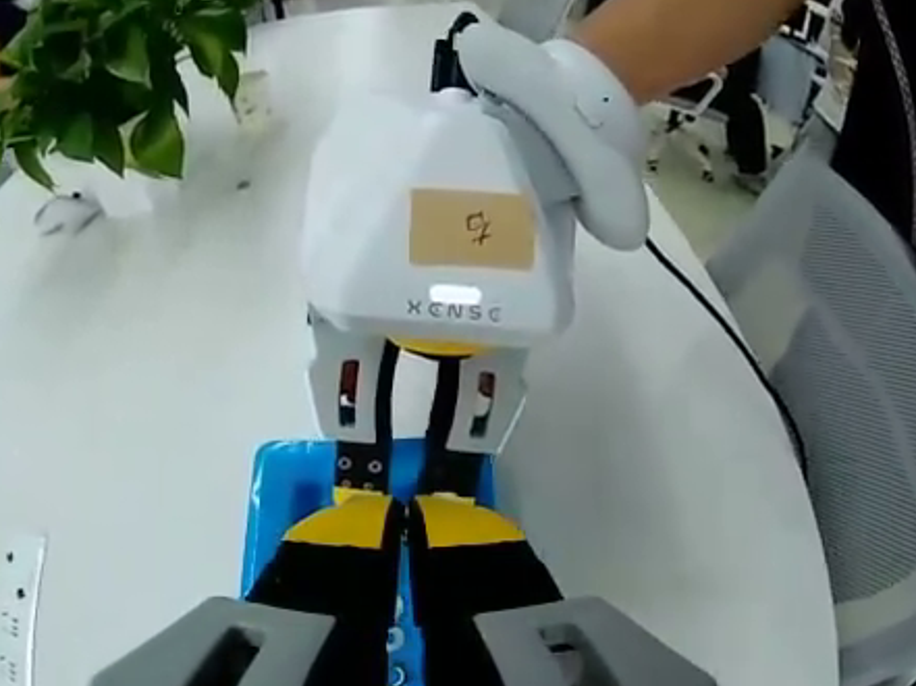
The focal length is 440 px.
**Question:** Say someone nudges the blue container at (x=293, y=472) straight toward the middle of the picture. Would it slide right or left?
Options: left | right
**Answer:** right

**Question:** Suppose a fan blew on the blue container at (x=293, y=472) from the side that faces away from the centre of the picture. Which way would it get pushed, left or right?
Options: left | right
**Answer:** right

